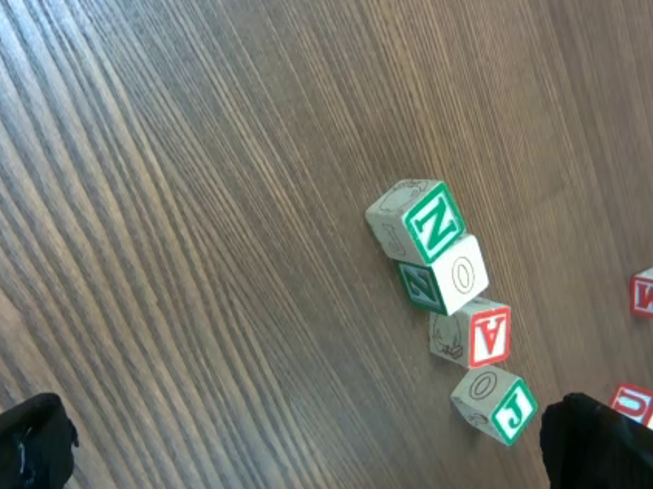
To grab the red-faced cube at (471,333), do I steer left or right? Right.
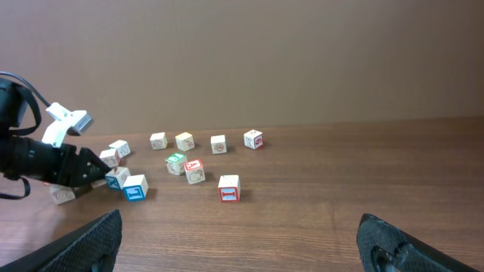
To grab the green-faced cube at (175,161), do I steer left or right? Left.
